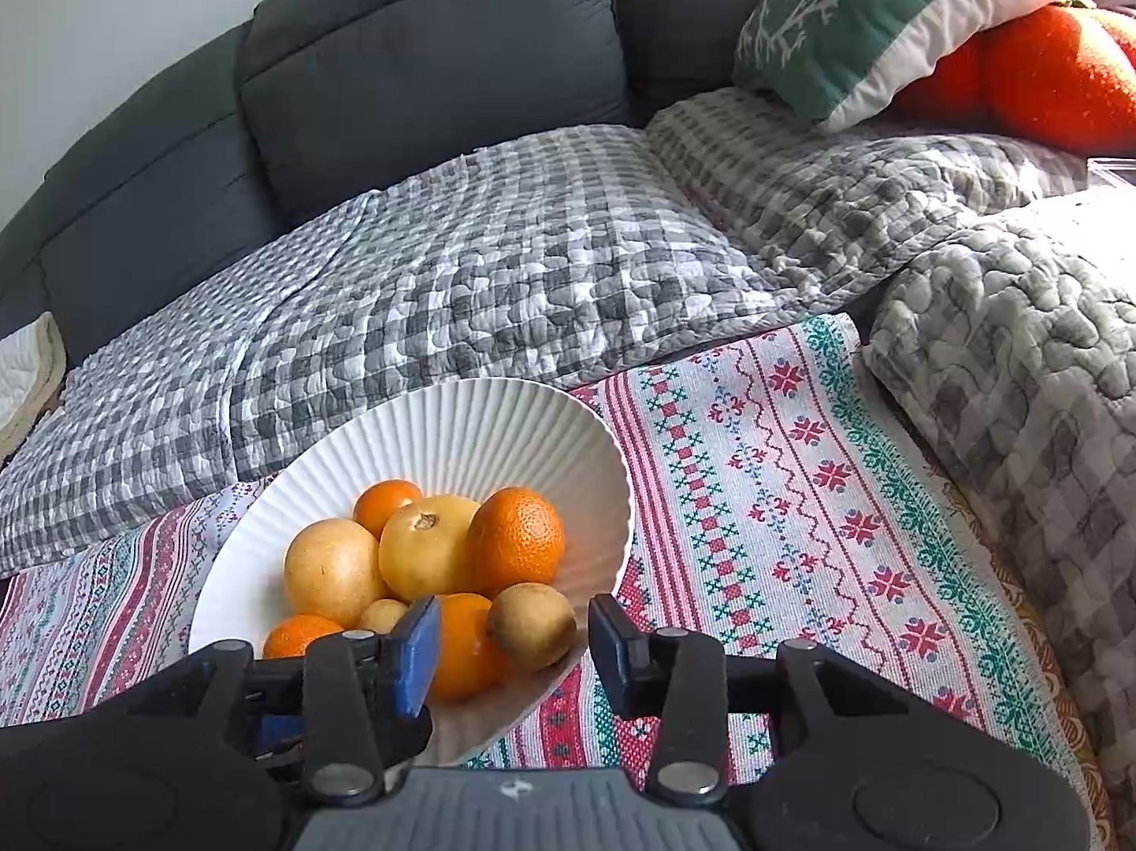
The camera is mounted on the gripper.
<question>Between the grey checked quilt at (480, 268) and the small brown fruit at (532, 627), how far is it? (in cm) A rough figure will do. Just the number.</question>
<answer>26</answer>
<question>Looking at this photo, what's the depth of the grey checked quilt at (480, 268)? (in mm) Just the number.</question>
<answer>360</answer>
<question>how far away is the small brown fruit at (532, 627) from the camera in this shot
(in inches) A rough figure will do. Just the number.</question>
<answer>7</answer>
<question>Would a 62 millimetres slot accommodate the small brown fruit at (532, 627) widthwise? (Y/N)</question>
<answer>Y</answer>
